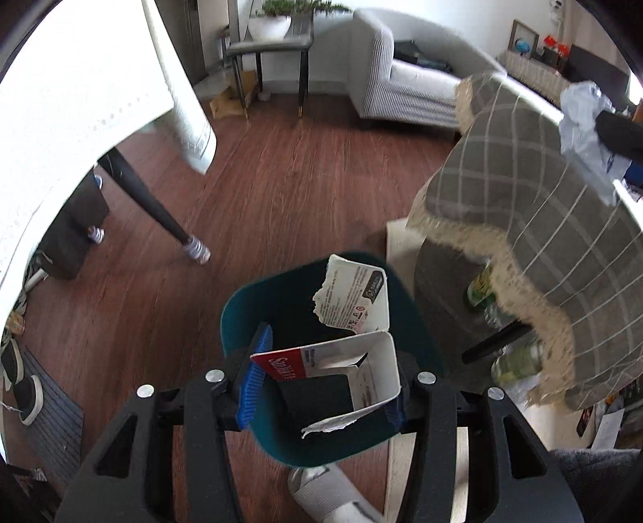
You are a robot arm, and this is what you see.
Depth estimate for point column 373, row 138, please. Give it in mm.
1008 millimeters

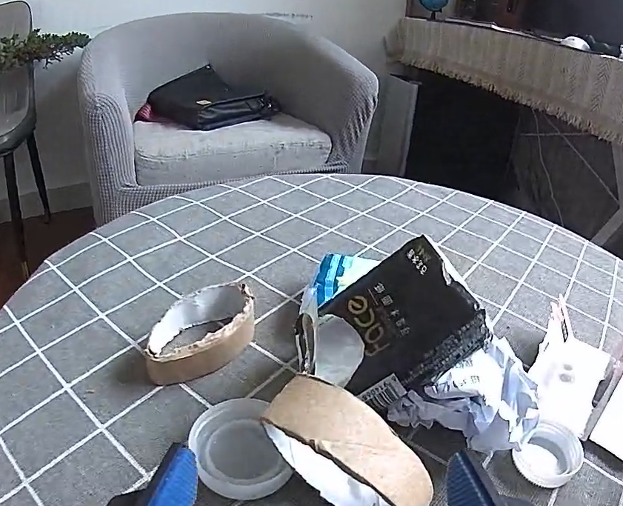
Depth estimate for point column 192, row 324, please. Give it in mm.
217 millimeters

